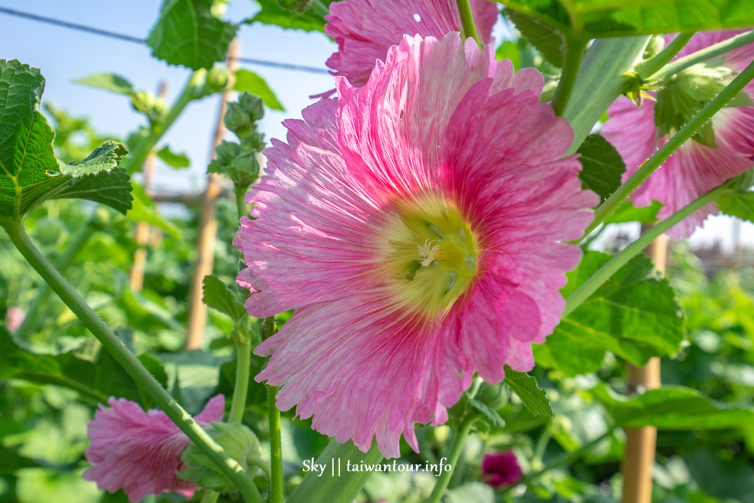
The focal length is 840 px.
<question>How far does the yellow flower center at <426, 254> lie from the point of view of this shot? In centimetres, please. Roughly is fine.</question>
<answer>26 centimetres</answer>
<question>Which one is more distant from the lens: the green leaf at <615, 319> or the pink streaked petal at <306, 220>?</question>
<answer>the green leaf</answer>
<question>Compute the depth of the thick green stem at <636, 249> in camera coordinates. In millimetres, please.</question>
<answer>267 millimetres</answer>
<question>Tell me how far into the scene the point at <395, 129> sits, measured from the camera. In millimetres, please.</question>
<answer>216 millimetres</answer>
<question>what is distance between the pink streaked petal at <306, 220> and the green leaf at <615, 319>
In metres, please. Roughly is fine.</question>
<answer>0.17 metres</answer>
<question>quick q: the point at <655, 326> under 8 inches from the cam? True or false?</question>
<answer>false</answer>
